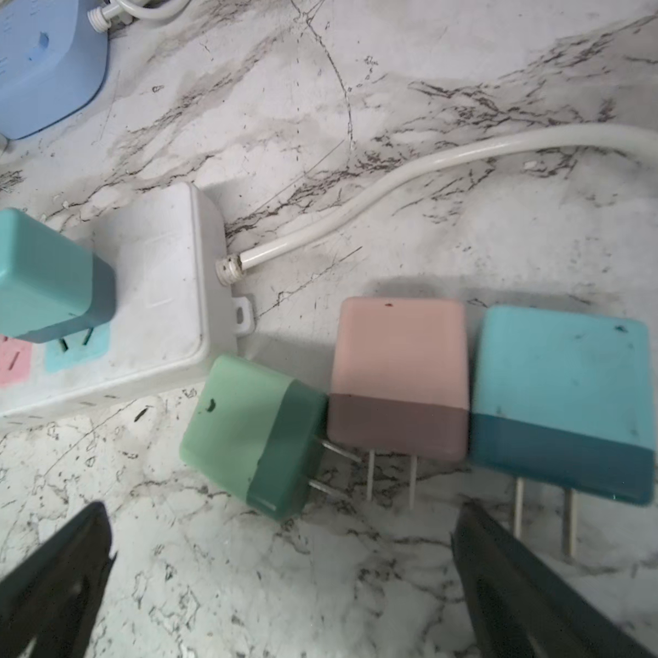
What is the Euclidean distance from the gripper fingertips to the white power strip near x=178, y=323? I need it in metres. Answer in a sentence. The white power strip near x=178, y=323 is 0.082 m away.
What is the depth gap between the gripper fingertips and the teal plug near x=6, y=275, along the approach direction only? I need it in metres. Tell me briefly. 0.047 m ahead.
In the end effector's frame, what is the left/right and up/down move toward the teal plug near x=6, y=275? I need it in metres. Tell me briefly. 0.091 m left and 0.047 m up, then it's aligned.
